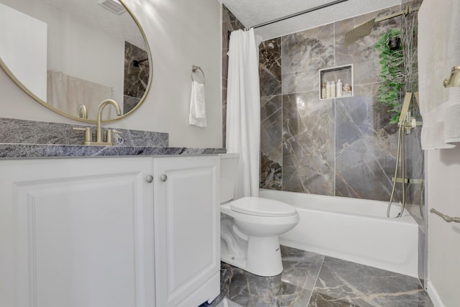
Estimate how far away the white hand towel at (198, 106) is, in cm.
182.6
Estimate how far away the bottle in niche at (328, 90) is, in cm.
250.8
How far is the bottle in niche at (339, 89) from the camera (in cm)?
245.3
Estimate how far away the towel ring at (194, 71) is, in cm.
186.4
